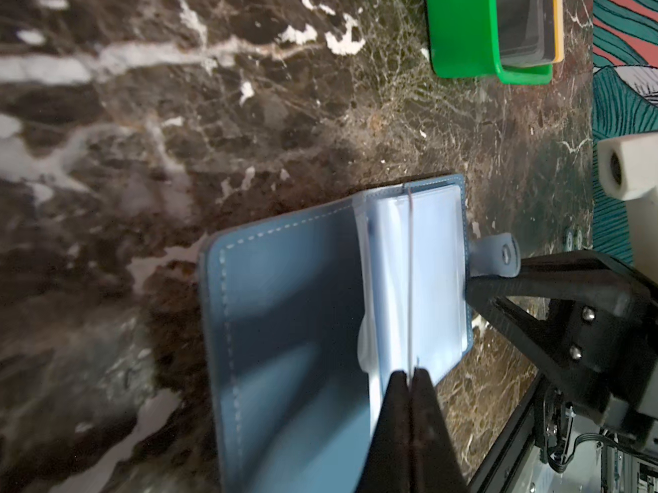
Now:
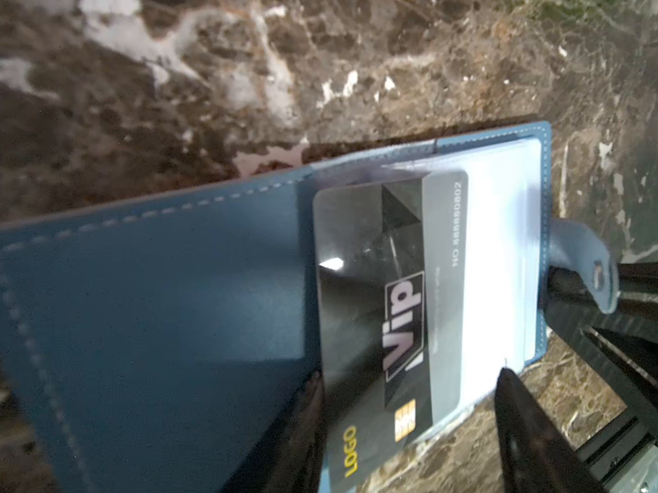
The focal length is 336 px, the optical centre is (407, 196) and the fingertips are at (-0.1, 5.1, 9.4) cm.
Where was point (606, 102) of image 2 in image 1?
[459, 168]
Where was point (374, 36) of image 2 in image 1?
[268, 135]
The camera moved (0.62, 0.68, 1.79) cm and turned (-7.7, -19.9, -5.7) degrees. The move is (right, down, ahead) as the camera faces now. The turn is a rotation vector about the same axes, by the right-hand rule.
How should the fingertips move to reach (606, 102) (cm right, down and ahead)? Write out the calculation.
Match in image 1: (459, 168)
Lens distortion: small, but non-square pixels can throw off triangulation
Depth by eye: about 16.4 cm
Right of the camera: about 9.7 cm
Down from the camera: about -4.3 cm
Offset = (right, down, depth) - fingertips = (9.7, -4.3, 16.4) - (-0.1, 5.1, 9.4) = (9.8, -9.4, 7.0) cm
Is that point where the fingertips would close? no
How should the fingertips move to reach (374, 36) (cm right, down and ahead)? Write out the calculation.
Match in image 1: (268, 135)
Lens distortion: small, but non-square pixels can throw off triangulation
Depth by eye: about 9.6 cm
Right of the camera: about -0.9 cm
Down from the camera: about -4.3 cm
Offset = (right, down, depth) - fingertips = (-0.9, -4.3, 9.6) - (-0.1, 5.1, 9.4) = (-0.8, -9.4, 0.2) cm
Is that point where the fingertips would close? no
